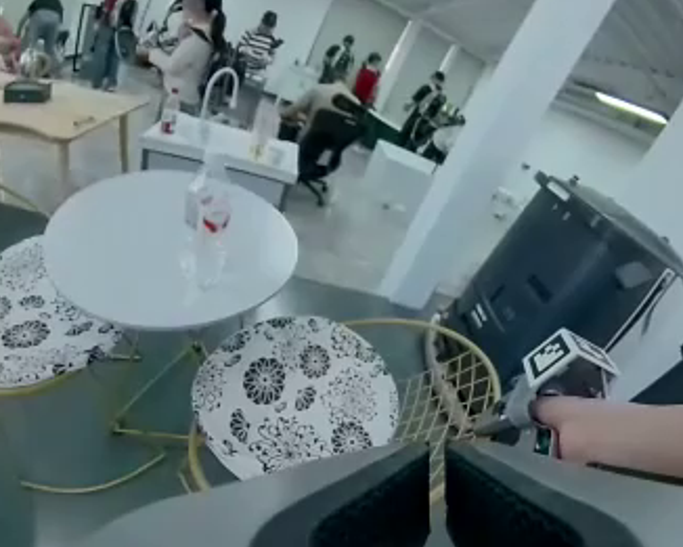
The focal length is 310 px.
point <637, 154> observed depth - 253.2 centimeters.
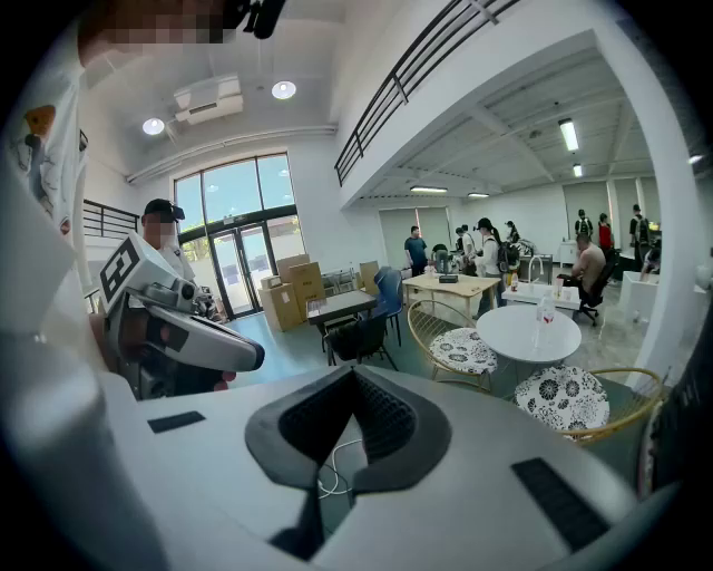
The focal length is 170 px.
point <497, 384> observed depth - 101.3 centimeters.
